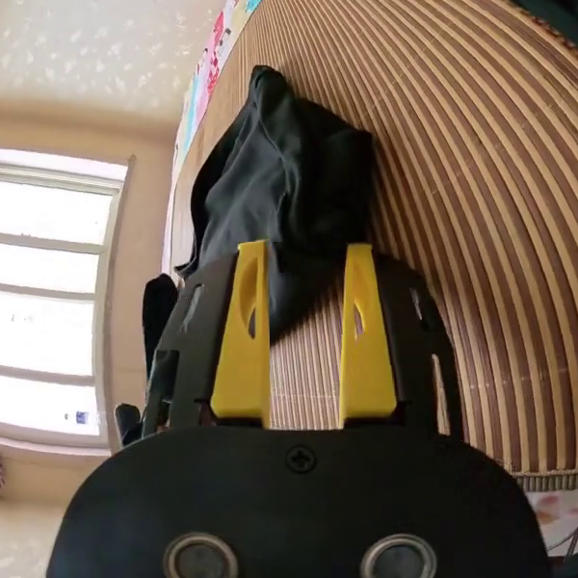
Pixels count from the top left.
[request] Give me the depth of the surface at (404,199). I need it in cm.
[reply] 14.6
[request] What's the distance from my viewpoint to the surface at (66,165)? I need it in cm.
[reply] 140.9
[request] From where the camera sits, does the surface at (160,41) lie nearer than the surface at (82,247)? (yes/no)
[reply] yes
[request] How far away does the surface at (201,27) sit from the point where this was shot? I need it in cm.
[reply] 94.6
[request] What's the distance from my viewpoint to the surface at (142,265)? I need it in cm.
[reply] 150.1
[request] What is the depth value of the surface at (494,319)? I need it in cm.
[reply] 10.2
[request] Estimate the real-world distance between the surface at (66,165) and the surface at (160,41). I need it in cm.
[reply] 109.6
